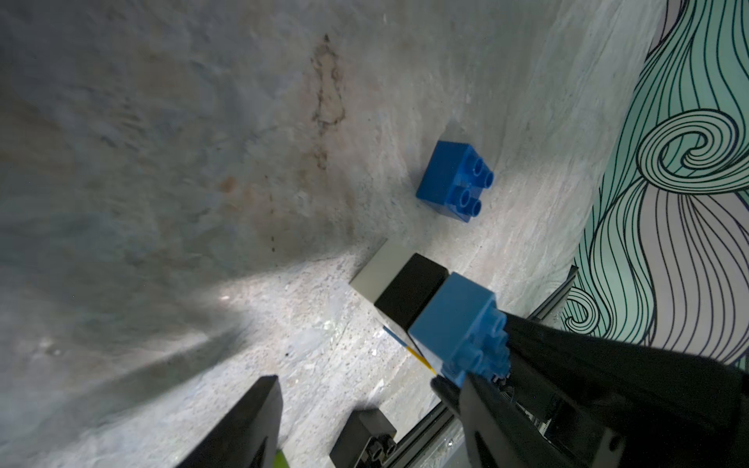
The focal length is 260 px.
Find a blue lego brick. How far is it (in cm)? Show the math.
Pixel: (456, 178)
Edge pixels: (427, 167), (482, 190)
Apparent span = √((482 − 427)² + (190 − 167)²) = 60 px
True span ≈ 3.3 cm
Depth = focal length × true span ÷ apparent span = 260 × 3.3 ÷ 60 = 14.3 cm
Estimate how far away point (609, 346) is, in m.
0.112
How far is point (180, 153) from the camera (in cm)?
7.5
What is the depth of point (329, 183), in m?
0.109
